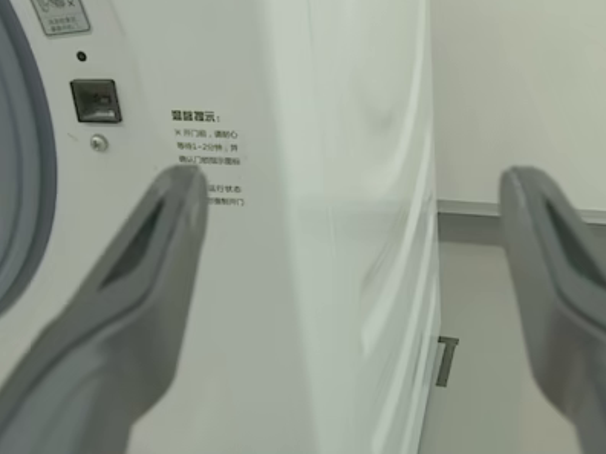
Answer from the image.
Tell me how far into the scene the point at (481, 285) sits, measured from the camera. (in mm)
949
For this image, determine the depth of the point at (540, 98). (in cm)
88.2
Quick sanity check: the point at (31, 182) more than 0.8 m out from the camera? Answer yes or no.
No
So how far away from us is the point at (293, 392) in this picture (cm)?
37.5
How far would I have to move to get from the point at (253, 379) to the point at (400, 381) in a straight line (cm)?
25.7
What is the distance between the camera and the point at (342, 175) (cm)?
39.0
